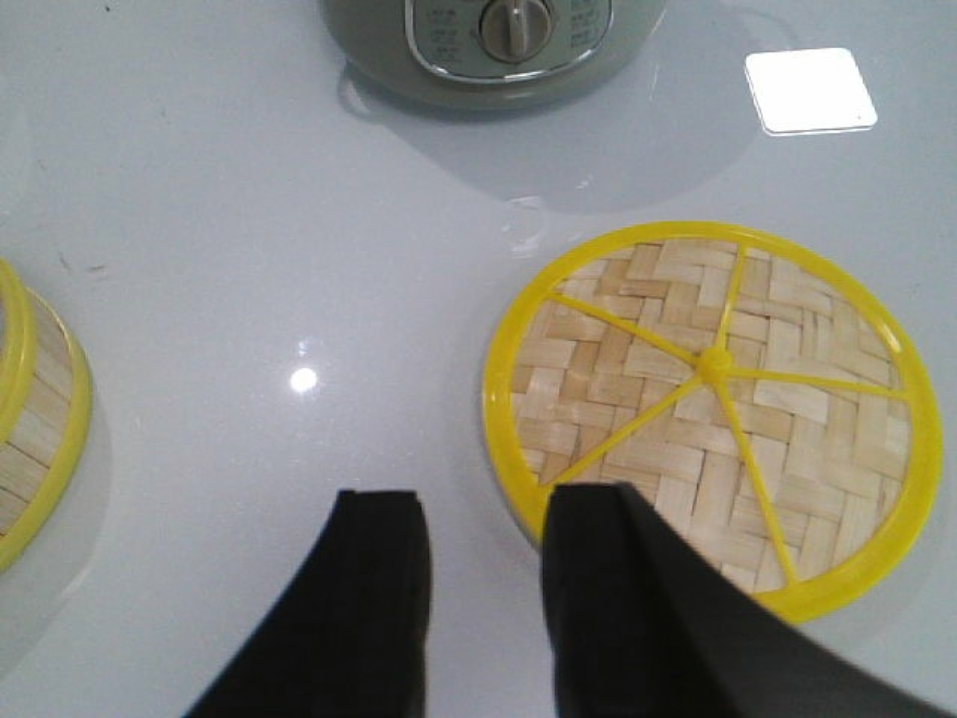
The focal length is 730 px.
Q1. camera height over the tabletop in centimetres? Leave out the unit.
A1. 35.7

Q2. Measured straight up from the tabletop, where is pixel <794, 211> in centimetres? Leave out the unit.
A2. 0.0

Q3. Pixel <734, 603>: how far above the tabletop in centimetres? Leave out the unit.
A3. 27.2

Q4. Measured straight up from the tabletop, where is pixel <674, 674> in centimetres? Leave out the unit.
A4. 27.4

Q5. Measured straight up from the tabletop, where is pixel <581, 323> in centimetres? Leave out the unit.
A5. 2.9

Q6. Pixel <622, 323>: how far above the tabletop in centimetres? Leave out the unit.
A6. 3.6

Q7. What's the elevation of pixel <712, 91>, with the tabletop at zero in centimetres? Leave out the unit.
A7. 0.0

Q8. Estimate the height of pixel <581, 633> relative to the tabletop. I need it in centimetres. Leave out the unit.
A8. 26.8

